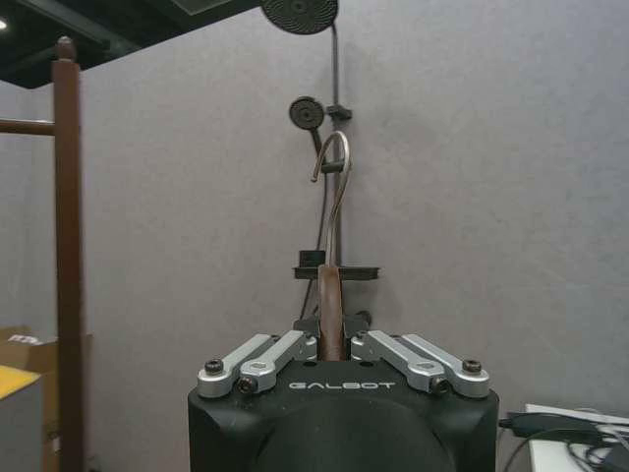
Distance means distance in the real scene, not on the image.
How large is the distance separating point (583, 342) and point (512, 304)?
0.492ft

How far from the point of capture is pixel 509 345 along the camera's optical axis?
85.9 cm

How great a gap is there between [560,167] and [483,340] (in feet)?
1.365

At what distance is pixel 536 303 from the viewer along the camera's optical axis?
0.836 m

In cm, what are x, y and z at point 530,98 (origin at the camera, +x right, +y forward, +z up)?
(48.4, 84.4, 30.9)

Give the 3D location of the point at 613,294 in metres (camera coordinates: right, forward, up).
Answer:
(0.616, 0.778, -0.114)

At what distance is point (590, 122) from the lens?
0.799 meters

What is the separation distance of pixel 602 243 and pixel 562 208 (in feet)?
0.333

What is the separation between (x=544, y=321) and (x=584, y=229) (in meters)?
0.210

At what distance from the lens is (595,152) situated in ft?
2.608

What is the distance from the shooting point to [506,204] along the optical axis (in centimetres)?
86.3

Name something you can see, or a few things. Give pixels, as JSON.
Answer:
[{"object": "wooden hanger", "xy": [331, 310]}]

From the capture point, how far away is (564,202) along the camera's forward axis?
2.675ft

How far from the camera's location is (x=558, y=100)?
2.697 ft

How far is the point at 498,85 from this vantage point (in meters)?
0.870
